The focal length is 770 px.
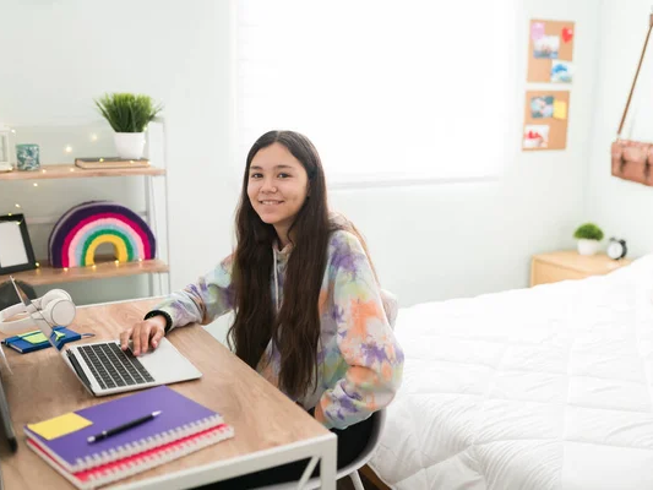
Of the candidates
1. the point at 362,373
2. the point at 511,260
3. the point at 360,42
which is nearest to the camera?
the point at 362,373

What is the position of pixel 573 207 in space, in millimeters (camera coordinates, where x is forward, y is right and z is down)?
(4189, 1357, -205)

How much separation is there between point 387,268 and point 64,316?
208 centimetres

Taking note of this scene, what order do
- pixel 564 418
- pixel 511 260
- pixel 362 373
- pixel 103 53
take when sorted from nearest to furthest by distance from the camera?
pixel 362 373 → pixel 564 418 → pixel 103 53 → pixel 511 260

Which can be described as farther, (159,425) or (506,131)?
(506,131)

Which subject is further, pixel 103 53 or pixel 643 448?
pixel 103 53

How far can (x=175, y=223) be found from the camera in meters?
3.19

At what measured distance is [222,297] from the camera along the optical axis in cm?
194

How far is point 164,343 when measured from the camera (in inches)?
68.2

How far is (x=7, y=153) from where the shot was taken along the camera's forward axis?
2565 mm

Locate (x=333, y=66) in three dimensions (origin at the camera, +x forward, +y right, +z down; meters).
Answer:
(3.39, 0.03, -0.79)

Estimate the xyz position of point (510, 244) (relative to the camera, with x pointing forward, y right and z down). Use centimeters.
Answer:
(404, 97, 0)

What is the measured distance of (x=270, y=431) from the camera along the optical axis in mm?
1283

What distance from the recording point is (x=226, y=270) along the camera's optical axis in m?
1.94

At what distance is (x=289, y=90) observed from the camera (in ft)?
10.9

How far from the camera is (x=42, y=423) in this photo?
1271 mm

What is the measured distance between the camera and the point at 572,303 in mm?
2952

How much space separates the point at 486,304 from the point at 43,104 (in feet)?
5.95

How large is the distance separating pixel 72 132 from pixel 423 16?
1.68 metres

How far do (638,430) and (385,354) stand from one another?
2.45 ft

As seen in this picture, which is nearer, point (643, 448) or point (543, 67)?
point (643, 448)

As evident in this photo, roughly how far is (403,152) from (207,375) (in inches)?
89.8

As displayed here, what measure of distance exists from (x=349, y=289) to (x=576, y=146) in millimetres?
2868
